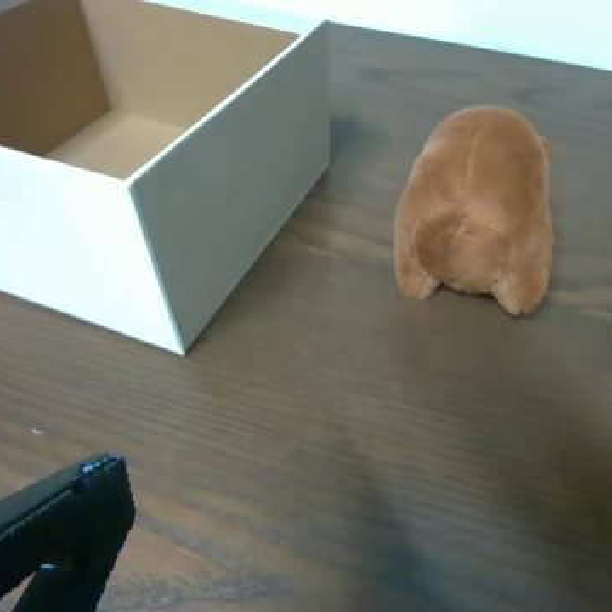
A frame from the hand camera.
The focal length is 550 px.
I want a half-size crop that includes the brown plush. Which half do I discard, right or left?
Left.

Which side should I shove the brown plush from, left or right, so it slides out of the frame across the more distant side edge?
Right.

